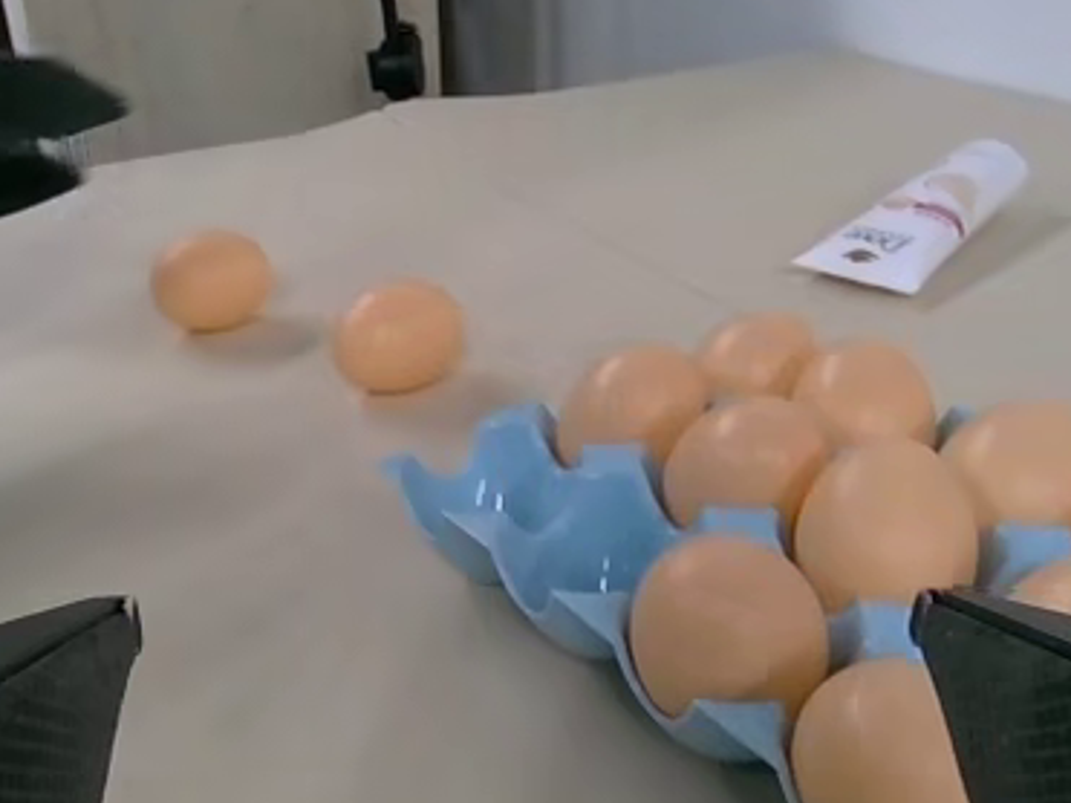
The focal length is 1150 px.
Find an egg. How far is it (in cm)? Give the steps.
Pixel: (726, 628)
Edges: (627, 626), (824, 622)
Size in the image = sqrt((824 - 627)**2 + (626 - 622)**2) = 197 px
True size ~ 4.4 cm
Distance from the camera = focal length * true size / size in the image = 1150 * 4.4 / 197 = 25.7 cm
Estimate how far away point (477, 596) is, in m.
0.330
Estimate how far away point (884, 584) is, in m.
0.275
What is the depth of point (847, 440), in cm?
33.4
